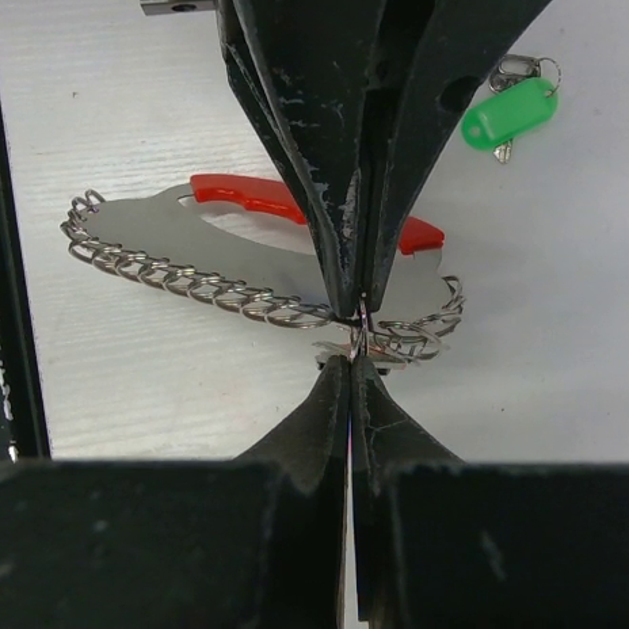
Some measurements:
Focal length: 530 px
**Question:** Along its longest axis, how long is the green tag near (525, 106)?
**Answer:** My estimate is 49mm.

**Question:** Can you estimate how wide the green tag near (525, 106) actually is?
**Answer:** I'd estimate 21mm.

